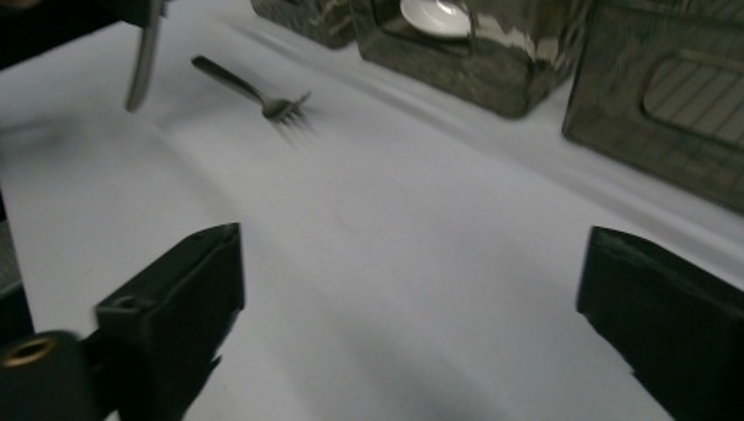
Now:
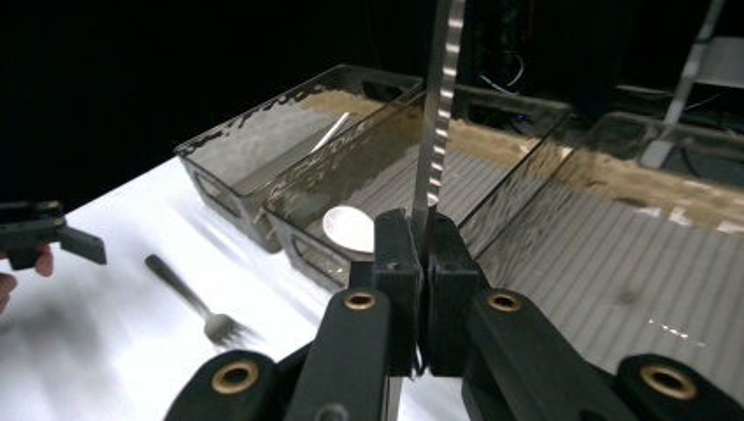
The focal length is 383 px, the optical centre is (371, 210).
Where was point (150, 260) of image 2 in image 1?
[197, 61]
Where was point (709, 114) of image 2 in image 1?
out of view
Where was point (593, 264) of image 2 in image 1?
out of view
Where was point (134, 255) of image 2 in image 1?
[178, 57]
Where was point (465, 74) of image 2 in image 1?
out of view
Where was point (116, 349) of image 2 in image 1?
[165, 130]
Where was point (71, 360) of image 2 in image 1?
[117, 139]
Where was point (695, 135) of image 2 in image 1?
out of view
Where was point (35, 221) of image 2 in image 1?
out of view
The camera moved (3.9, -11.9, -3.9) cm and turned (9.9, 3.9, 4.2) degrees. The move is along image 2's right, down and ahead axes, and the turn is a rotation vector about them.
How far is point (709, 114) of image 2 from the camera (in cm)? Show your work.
Match in image 1: out of view, so can't triangulate
Depth: about 146.1 cm
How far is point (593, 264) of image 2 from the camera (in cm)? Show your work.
Match in image 1: out of view, so can't triangulate
Depth: about 30.9 cm
